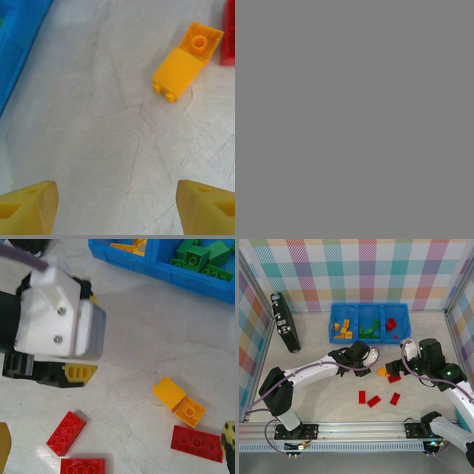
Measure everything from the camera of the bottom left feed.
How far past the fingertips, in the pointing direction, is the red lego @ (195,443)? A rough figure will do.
13 centimetres
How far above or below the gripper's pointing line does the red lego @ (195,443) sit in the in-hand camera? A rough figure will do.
16 centimetres down
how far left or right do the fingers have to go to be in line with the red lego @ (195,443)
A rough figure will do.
11 centimetres to the right
